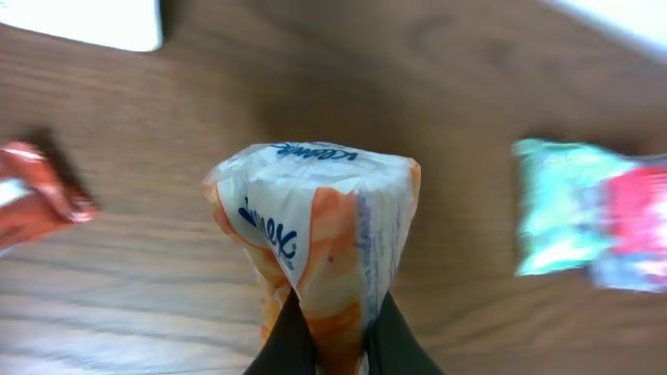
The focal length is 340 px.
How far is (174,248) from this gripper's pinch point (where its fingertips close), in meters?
0.15

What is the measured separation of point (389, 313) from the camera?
7.2 cm

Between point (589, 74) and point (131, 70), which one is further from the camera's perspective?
point (589, 74)

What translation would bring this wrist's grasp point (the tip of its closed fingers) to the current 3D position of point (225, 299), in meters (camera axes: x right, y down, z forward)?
(-0.068, 0.039, 0.124)

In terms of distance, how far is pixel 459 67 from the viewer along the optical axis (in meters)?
0.29

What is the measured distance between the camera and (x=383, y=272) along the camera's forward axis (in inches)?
2.88

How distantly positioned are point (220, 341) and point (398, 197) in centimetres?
19.1

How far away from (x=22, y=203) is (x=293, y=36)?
0.19 meters

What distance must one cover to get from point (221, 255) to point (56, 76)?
0.14 m

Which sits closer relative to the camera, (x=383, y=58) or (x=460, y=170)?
(x=383, y=58)

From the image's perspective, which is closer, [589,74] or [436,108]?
[436,108]

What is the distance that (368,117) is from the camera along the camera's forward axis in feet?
0.85

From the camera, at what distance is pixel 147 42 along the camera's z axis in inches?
8.08

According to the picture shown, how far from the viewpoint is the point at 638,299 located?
369 mm

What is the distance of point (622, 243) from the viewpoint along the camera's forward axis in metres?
0.30

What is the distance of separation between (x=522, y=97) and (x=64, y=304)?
0.39 m

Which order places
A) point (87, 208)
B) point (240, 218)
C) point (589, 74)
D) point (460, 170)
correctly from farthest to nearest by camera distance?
point (589, 74)
point (460, 170)
point (87, 208)
point (240, 218)

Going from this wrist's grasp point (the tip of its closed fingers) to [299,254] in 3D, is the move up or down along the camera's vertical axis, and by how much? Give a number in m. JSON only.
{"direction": "up", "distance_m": 0.021}

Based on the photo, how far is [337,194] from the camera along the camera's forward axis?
6.4cm

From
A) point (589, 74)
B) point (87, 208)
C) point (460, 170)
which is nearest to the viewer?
point (87, 208)

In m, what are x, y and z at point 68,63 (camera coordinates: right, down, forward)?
(-0.151, -0.071, 0.193)

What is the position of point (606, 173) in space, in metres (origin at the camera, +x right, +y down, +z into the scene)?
(0.240, -0.011, 0.291)

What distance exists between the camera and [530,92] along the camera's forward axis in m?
0.32

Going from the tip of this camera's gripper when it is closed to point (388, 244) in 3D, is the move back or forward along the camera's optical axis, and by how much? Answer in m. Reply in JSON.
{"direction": "back", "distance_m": 0.021}

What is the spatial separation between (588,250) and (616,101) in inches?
7.67

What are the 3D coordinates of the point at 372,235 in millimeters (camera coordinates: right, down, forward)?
(8, 10, 68)

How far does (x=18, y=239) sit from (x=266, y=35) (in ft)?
0.62
